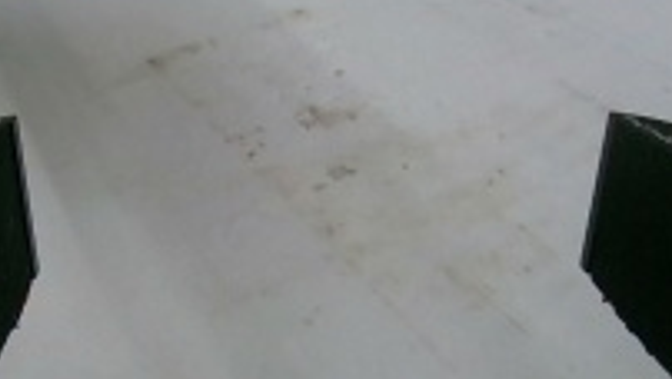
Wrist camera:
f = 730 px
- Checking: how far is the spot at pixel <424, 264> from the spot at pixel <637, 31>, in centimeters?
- 16.2cm
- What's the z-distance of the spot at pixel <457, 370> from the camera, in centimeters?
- 18.2cm
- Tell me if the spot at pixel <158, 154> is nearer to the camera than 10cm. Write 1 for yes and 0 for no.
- 0
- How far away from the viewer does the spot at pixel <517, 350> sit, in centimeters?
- 18.7cm
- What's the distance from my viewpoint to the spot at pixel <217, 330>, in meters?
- 0.187m
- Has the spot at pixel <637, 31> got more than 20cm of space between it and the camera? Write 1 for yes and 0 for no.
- 1
